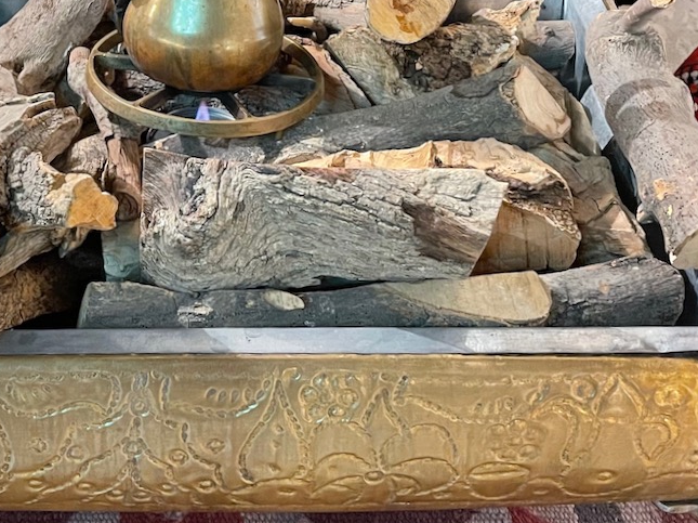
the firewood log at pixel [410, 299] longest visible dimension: 39 cm
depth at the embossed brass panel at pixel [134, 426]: 105 cm
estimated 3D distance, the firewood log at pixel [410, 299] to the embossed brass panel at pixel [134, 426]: 20 cm
